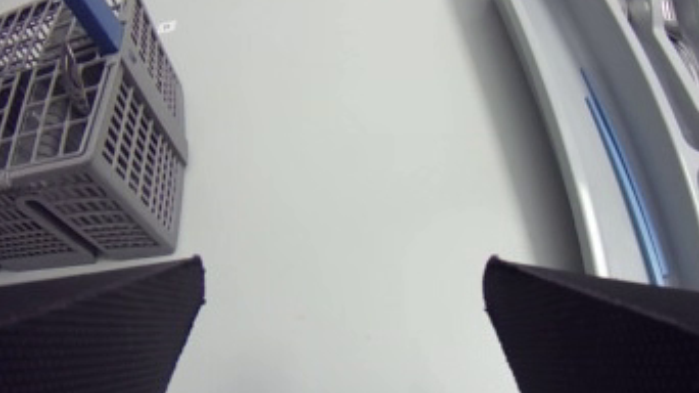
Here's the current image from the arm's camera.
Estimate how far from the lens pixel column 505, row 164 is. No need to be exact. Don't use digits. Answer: Thirty centimetres
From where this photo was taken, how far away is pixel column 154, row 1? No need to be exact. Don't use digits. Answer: Forty-one centimetres
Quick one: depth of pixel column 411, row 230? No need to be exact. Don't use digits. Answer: Twenty-eight centimetres
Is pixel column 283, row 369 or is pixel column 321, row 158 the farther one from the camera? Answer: Pixel column 321, row 158
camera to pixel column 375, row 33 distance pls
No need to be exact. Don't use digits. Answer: Thirty-six centimetres
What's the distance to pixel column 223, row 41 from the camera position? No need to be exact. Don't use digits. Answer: Thirty-seven centimetres
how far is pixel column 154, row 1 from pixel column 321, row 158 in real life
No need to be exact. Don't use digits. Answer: Twenty-seven centimetres
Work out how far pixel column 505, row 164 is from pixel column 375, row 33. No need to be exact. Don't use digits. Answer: Fifteen centimetres
